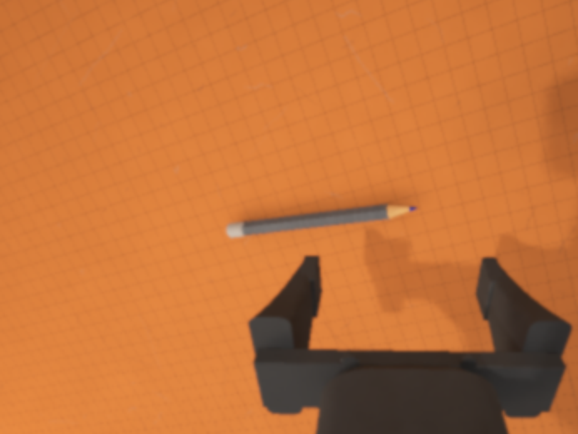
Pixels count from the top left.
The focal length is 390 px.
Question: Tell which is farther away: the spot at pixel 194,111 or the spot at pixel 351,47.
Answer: spot at pixel 194,111

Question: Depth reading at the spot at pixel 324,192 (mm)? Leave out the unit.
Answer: 215

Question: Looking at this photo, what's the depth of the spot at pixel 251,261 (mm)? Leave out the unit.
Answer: 250

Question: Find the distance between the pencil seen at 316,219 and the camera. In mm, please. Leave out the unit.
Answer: 214

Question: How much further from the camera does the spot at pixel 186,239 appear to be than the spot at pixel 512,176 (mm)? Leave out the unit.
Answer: 88

